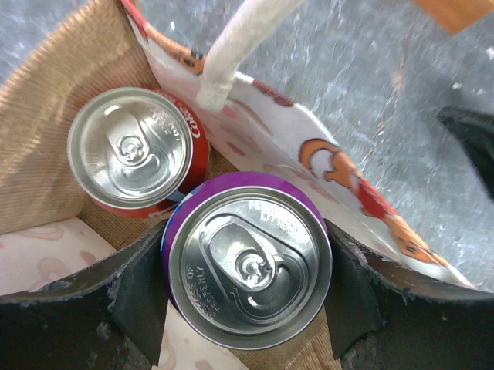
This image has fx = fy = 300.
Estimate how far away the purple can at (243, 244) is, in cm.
10.3
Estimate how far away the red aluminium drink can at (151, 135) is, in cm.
13.4
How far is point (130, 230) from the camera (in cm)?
23.8
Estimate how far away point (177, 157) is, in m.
0.135
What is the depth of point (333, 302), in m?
0.110
